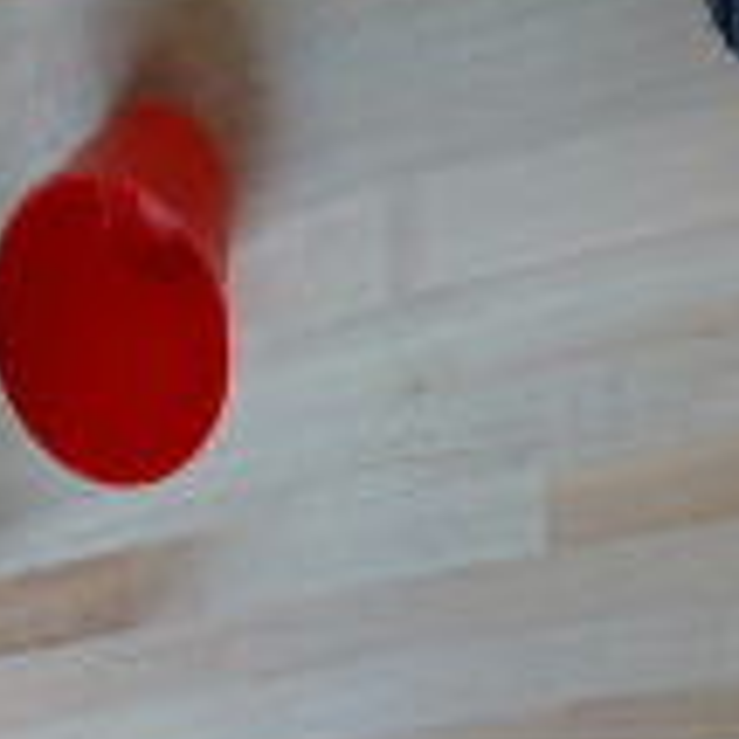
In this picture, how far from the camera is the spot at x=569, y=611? It's roughly 16.0 inches from the lens.
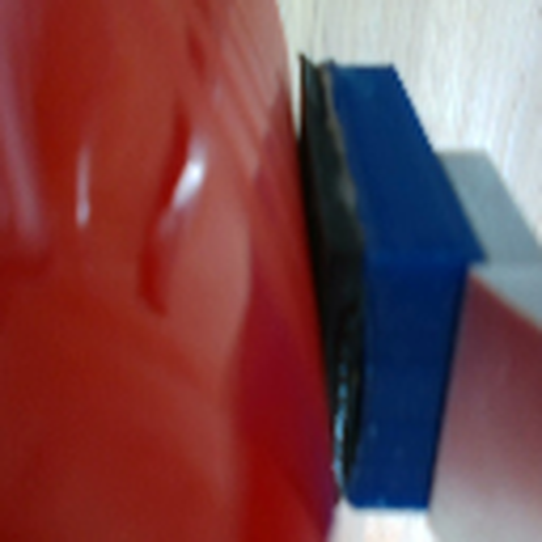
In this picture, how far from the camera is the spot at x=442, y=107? It's roughly 13.8 inches from the lens.
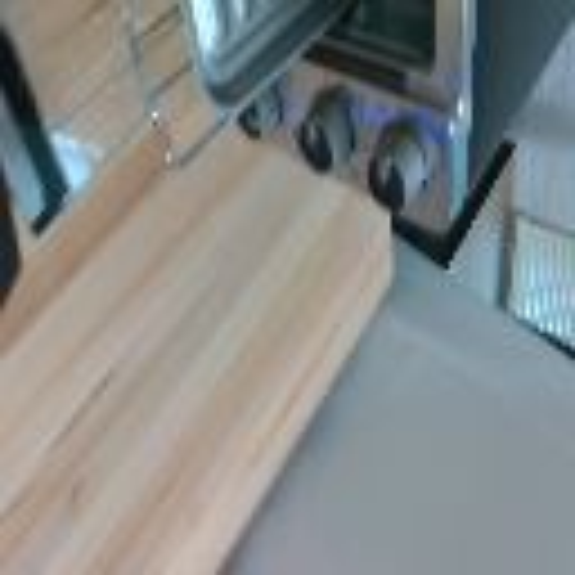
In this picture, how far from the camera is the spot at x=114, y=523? It's roughly 19.1 inches from the lens.
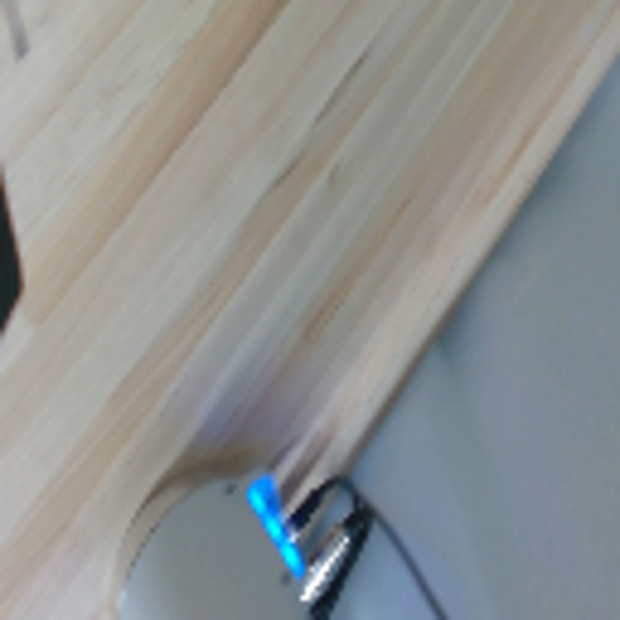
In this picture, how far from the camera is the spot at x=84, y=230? It's roughly 15.1 inches from the lens.
